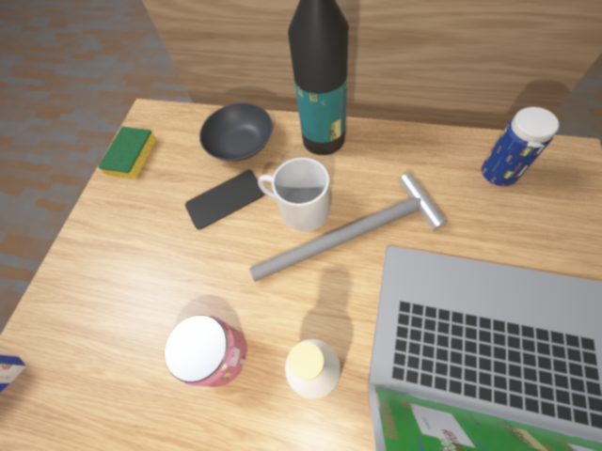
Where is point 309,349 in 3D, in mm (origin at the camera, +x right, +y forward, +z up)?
(8, 287, -107)

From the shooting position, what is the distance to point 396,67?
0.798m

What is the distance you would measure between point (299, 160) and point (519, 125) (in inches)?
13.10

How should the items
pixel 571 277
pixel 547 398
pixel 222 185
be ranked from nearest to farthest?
pixel 547 398 < pixel 571 277 < pixel 222 185

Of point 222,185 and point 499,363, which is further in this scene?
point 222,185

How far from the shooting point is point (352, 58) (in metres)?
0.802

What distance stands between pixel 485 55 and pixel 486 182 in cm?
32.6

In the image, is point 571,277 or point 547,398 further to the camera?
point 571,277

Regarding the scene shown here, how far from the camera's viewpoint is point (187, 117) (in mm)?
750

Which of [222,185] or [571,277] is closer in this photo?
[571,277]

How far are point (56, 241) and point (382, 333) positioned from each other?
0.617 metres

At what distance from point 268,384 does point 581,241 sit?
54.6 centimetres

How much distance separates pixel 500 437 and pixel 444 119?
0.773 meters

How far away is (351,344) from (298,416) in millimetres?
124

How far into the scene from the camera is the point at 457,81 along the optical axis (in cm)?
79.7

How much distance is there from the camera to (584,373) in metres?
0.447

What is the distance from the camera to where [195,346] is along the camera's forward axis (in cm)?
42.9

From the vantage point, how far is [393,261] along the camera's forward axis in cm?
54.2

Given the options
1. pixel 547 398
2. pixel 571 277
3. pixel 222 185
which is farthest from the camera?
pixel 222 185

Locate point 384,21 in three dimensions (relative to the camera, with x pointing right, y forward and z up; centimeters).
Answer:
(17.7, 70.8, 43.4)

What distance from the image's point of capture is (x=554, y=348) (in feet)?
1.519

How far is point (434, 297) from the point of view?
20.10 inches

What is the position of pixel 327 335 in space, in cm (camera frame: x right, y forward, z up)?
(4.1, 51.2, -17.0)
